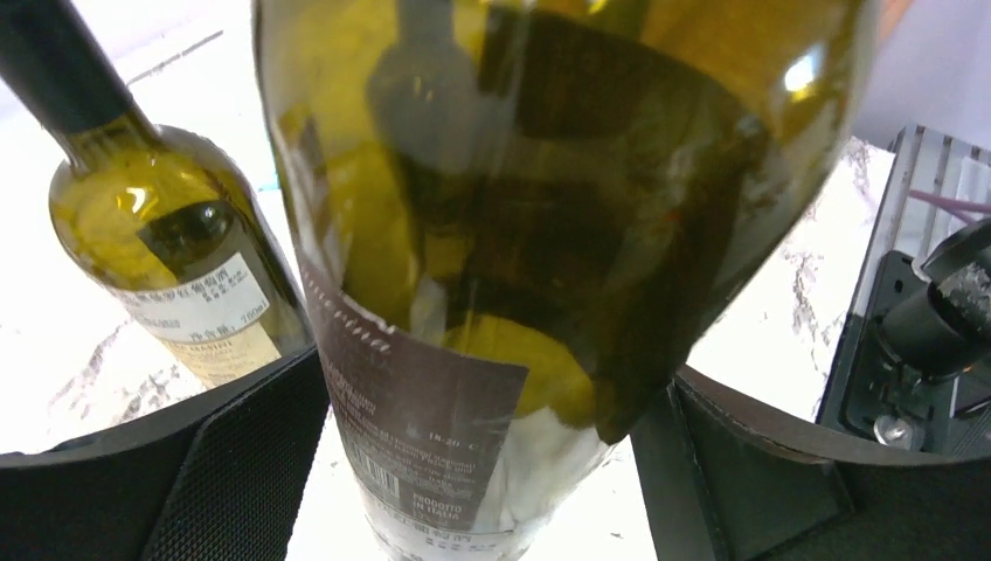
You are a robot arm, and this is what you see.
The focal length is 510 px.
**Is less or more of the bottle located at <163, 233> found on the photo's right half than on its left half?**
Less.

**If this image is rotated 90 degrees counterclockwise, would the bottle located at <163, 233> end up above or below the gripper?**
Below.

